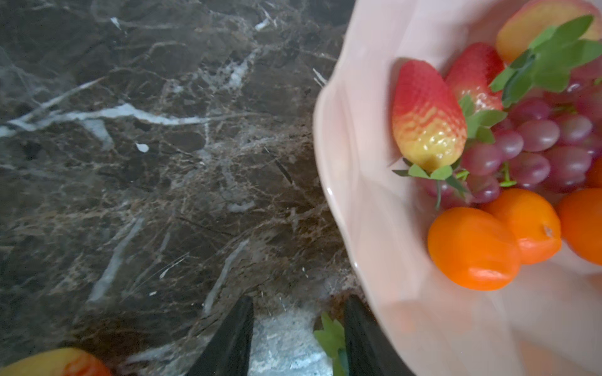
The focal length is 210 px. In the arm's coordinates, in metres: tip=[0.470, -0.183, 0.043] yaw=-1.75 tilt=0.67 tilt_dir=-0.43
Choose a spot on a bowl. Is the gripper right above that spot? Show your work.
Bowl: pixel (357, 97)
Spot straight below the gripper: (286, 291)
Gap right in the image ≈ 0.025 m
Gap up in the image ≈ 0.089 m
Image right, in the arm's axes = (cos(yaw), sin(yaw)) = (cos(-1.75), sin(-1.75)) = (-0.178, -0.984)
Image up, in the arm's axes = (-sin(yaw), cos(yaw)) = (0.984, -0.178)
Move = gap right × image right + gap up × image up = 0.025 × (-0.178, -0.984) + 0.089 × (0.984, -0.178) = (0.083, -0.040) m
New position = tip + move = (0.470, -0.183) + (0.083, -0.040) = (0.553, -0.223) m
Distance to move = √(0.083² + (-0.040)²) = 0.092 m
Lined up (within 0.02 m)? 0.092 ≥ 0.02, so no
